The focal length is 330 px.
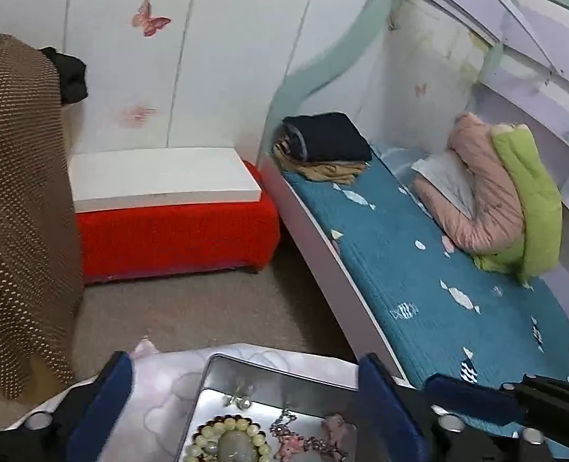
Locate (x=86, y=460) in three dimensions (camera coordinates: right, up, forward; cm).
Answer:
(-5.2, -6.1, 5.8)

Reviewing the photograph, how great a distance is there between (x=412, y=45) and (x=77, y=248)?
60.23 inches

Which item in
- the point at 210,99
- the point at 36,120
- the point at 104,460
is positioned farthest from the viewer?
the point at 210,99

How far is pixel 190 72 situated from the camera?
39.13 inches

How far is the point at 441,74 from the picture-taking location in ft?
4.465

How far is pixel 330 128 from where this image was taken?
114.9 centimetres

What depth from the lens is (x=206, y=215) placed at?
992 millimetres

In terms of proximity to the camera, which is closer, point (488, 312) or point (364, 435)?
point (364, 435)

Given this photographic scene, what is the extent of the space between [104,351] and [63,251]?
1.286 ft

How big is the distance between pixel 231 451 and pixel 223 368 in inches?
2.70

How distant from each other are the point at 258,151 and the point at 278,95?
0.267m

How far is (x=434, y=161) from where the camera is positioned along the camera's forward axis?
4.114ft

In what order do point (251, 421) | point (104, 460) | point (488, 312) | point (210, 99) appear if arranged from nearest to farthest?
1. point (104, 460)
2. point (251, 421)
3. point (488, 312)
4. point (210, 99)

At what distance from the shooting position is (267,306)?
120.3 centimetres

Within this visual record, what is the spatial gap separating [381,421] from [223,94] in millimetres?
1182

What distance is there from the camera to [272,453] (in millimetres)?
210

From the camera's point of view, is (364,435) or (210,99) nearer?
(364,435)

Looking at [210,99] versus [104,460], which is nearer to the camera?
[104,460]

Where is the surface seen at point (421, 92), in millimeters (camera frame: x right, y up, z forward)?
(684, 694, 1399)

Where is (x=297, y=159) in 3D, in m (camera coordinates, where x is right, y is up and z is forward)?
(0.047, 0.248, 1.104)

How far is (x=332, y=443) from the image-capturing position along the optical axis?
226mm

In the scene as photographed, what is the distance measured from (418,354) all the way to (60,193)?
94.8 cm

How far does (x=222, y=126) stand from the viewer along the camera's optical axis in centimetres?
119.0
